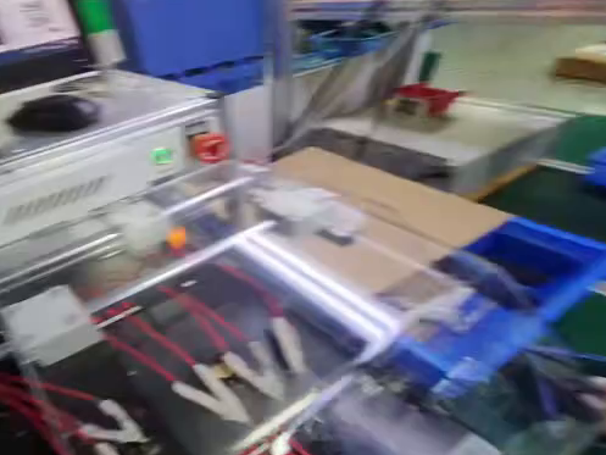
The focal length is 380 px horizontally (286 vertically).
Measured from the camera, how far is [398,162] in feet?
3.158

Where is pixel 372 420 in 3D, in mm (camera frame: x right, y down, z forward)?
(75, 304, 479)

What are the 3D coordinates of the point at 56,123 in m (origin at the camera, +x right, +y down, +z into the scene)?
(-0.239, -0.137, 0.333)

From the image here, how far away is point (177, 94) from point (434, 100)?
0.840 meters

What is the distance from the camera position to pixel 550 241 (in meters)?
0.667

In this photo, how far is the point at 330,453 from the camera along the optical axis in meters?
0.434

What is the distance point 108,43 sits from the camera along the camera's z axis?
405 millimetres

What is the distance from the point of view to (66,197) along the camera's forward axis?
1.000 ft

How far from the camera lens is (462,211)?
767 mm

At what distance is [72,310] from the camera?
0.240 meters

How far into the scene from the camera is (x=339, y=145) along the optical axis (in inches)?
40.54

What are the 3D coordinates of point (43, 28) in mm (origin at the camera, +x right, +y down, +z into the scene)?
(-242, -251, 321)

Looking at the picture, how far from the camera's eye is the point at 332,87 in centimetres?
110.1
